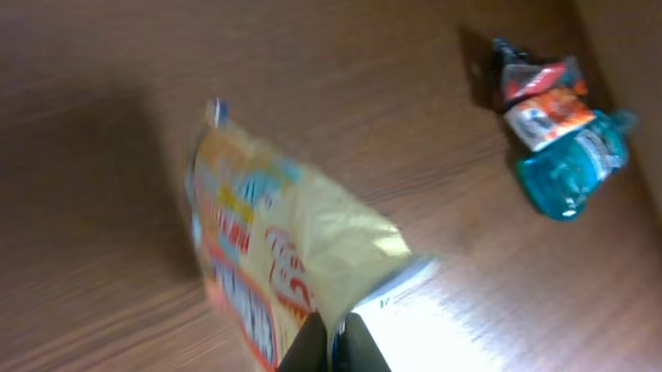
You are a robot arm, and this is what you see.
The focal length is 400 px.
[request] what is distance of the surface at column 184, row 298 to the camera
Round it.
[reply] 12 inches
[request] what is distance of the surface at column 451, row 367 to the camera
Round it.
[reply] 15 inches
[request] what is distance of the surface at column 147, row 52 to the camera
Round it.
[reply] 12 inches
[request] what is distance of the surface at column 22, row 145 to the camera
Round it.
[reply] 11 inches
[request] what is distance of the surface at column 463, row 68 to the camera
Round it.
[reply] 17 inches
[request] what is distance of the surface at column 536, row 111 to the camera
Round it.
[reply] 17 inches
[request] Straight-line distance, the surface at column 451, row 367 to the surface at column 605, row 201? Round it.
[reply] 12 inches
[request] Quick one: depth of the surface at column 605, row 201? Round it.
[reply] 19 inches
